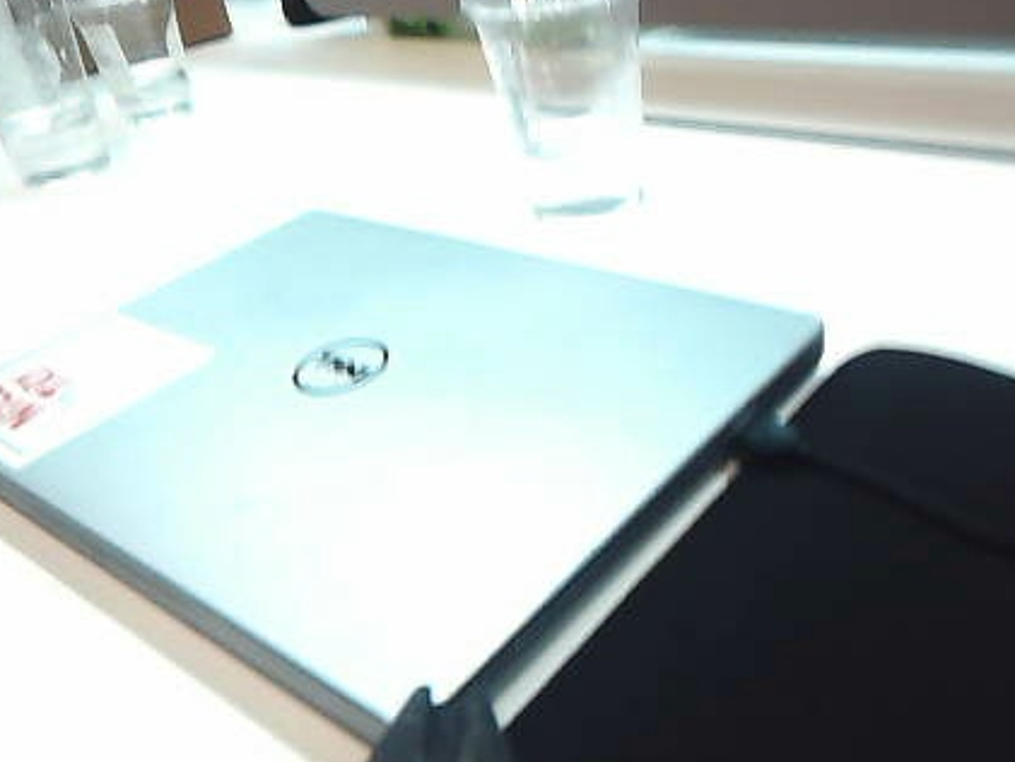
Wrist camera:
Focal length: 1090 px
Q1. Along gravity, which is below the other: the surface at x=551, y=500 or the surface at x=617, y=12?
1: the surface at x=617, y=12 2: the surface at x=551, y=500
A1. 2: the surface at x=551, y=500

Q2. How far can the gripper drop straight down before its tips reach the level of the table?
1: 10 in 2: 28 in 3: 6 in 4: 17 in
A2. 3: 6 in

